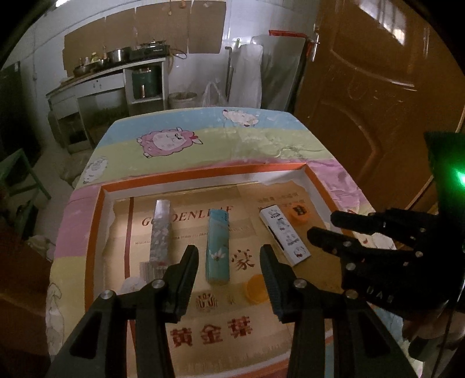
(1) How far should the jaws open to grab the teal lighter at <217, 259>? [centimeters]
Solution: roughly 2.2 cm
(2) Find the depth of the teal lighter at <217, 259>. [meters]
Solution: roughly 0.168 m
